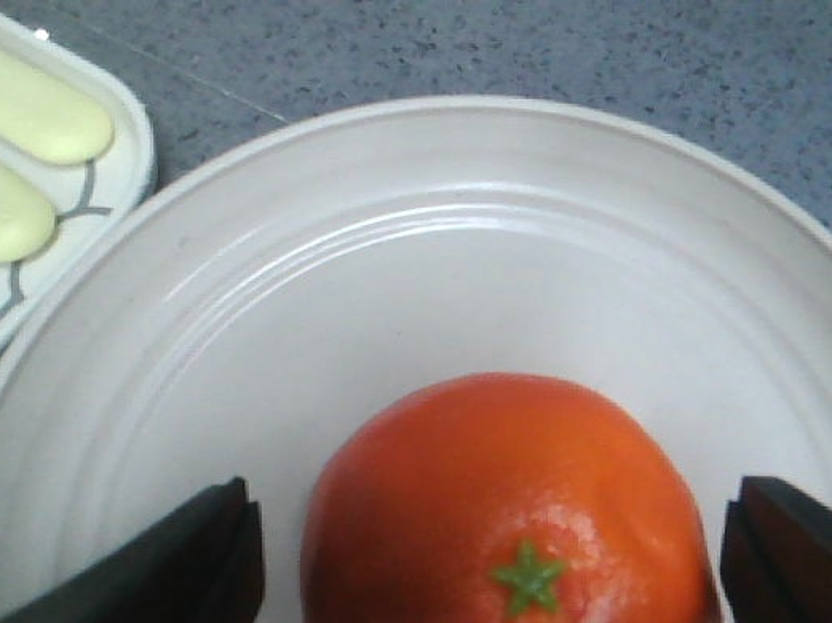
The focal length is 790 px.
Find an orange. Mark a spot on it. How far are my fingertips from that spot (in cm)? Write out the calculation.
Where the fingertips would meet: pixel (490, 575), depth ~ 11.6 cm
Orange: pixel (511, 607), depth ~ 10.5 cm
Forward = object depth - fingertip depth = 10.5 - 11.6 = -1.1 cm
Right of the fingertips ~ 0.3 cm
Down from the fingertips ~ 0.1 cm
Total distance = sqrt(forward**2 + right**2 + down**2) = sqrt((-1.1)**2 + 0.3**2 + 0.1**2) = 1.1 cm
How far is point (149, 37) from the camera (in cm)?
21.6
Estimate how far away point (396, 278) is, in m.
0.183
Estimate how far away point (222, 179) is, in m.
0.172
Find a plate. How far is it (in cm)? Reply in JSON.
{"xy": [380, 251], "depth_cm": 18.3}
